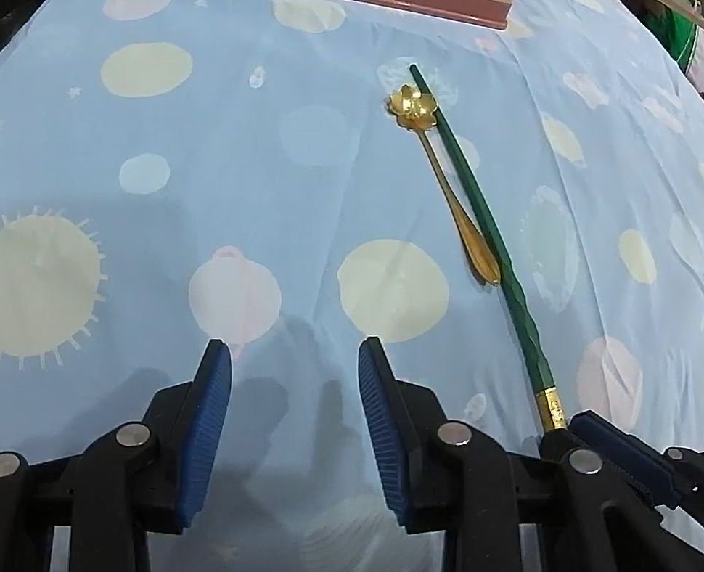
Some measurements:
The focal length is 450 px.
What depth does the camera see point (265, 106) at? roughly 212 millimeters
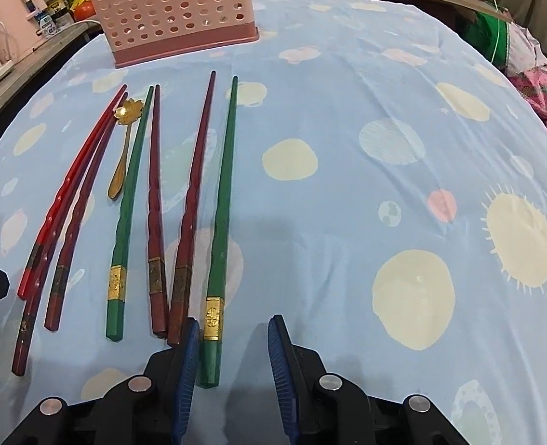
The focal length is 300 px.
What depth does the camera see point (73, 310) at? roughly 133 millimeters
